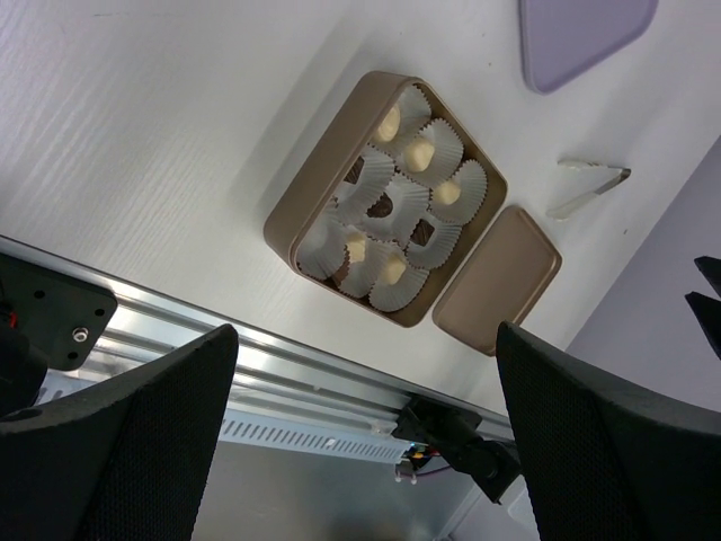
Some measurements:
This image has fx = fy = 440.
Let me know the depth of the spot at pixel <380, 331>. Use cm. It's 52.5 centimetres away.
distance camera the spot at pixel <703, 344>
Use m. Its depth is about 0.750 metres.
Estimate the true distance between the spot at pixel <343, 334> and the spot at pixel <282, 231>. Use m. approx 0.172 metres
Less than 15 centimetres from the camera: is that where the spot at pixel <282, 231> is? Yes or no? no
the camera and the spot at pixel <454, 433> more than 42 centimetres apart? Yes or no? yes
